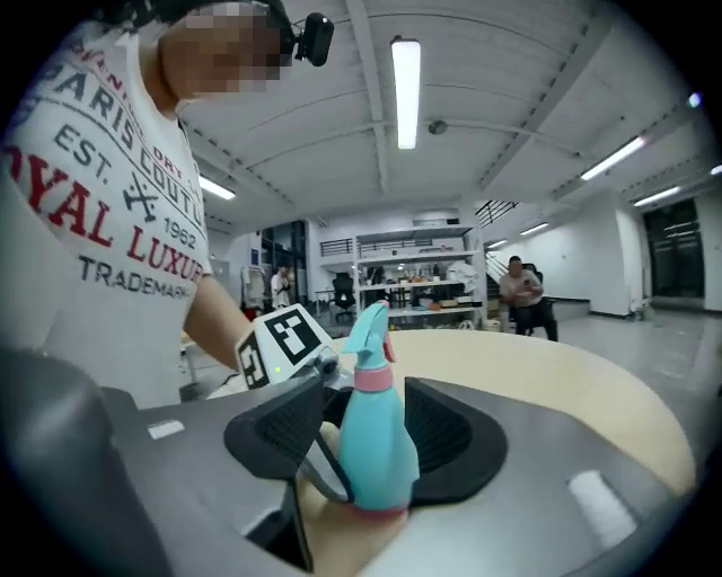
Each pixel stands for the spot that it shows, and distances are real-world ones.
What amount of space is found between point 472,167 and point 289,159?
2824 mm

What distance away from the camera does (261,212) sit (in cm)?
313.2

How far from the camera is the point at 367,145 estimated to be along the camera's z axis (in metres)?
1.82

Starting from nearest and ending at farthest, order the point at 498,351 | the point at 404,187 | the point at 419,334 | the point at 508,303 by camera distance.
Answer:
1. the point at 498,351
2. the point at 419,334
3. the point at 508,303
4. the point at 404,187

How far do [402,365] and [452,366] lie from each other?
146mm

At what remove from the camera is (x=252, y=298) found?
151.93 inches

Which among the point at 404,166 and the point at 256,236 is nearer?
the point at 404,166

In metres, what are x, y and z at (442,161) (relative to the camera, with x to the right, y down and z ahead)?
(1.244, -2.004, 2.106)

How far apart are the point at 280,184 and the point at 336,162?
103.7cm

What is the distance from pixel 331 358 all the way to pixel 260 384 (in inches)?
2.90

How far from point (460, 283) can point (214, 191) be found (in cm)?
371.0

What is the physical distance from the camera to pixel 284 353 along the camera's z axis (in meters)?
0.14

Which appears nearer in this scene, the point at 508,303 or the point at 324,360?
the point at 324,360

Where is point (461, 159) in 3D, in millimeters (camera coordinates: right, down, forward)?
(1527, -2023, 1995)

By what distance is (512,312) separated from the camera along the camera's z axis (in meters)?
1.75

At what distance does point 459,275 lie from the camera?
2.30 meters

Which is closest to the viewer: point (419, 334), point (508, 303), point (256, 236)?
point (419, 334)

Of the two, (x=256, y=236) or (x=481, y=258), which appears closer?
(x=481, y=258)

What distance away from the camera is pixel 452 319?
2645 millimetres

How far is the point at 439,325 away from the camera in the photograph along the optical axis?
2.72 metres

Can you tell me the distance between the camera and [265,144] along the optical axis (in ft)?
5.01

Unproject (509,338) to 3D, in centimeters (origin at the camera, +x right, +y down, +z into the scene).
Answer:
(55.6, 17.8, 51.3)

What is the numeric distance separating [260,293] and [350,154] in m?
3.75
